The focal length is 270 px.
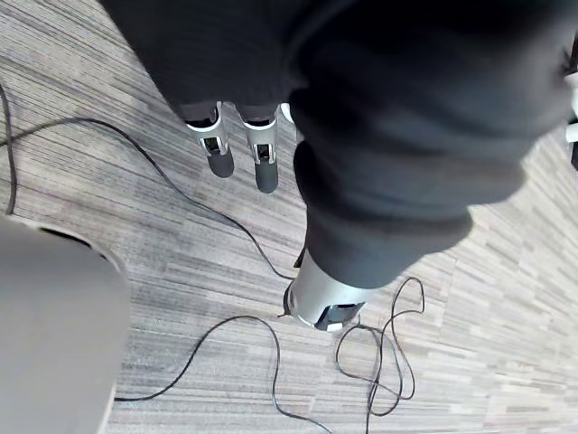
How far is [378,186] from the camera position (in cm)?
9.1

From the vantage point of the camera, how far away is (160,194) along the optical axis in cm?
53.4

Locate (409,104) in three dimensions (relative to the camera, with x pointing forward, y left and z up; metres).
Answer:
(0.093, -0.038, 0.041)

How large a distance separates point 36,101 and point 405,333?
42.21 inches

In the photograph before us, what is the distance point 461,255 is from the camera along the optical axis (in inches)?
40.05

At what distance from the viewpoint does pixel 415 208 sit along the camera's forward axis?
0.10m

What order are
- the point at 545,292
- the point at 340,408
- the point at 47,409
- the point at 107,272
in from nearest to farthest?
the point at 47,409, the point at 107,272, the point at 340,408, the point at 545,292

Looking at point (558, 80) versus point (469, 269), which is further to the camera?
point (469, 269)

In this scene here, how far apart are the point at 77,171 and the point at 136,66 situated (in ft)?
0.71

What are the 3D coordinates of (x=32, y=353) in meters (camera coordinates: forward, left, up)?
(0.142, 0.138, -0.066)

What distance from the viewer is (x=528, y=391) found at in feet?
4.46

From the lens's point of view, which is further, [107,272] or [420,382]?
[420,382]

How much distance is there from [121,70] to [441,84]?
1.915 ft

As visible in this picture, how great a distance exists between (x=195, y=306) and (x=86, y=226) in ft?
0.82

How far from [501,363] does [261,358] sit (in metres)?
1.17

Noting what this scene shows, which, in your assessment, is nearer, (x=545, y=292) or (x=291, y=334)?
(x=291, y=334)

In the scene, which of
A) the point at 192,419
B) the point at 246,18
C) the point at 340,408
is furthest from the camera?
the point at 340,408

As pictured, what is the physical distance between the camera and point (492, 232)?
1108mm

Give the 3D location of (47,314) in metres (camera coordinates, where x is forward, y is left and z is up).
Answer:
(0.151, 0.137, -0.049)

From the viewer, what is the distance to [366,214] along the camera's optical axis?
0.10 metres

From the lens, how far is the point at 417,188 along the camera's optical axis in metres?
0.09

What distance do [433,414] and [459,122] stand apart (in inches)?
48.62

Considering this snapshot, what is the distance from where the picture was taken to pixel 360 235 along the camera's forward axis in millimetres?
114
